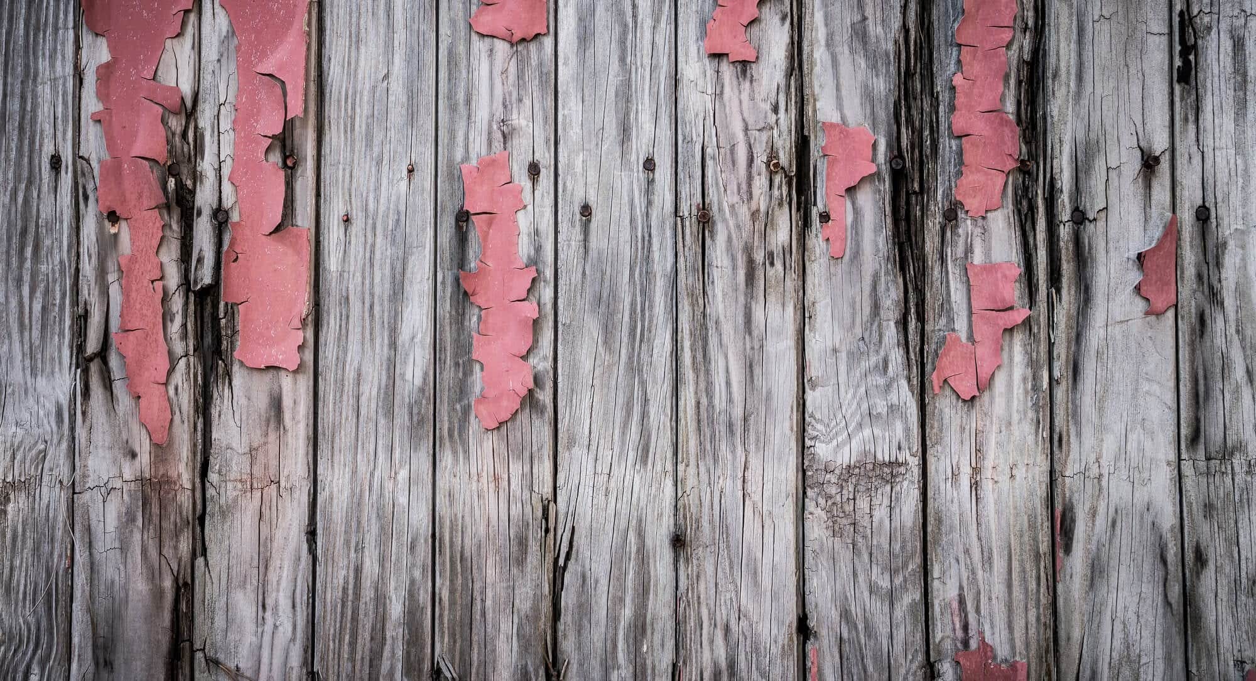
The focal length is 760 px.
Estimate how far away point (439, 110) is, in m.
0.565
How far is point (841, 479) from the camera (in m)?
0.546
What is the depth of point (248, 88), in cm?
56.9
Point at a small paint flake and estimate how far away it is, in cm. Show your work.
Position in the image: (498, 290)
Edges: (493, 155), (503, 421)
Size in the image = √((503 - 493)² + (421 - 155)²) = 266 px
Physical size ≈ 19.5 cm
Depth = focal length × physical size / size in the image = 760 × 19.5 / 266 = 55.7 cm
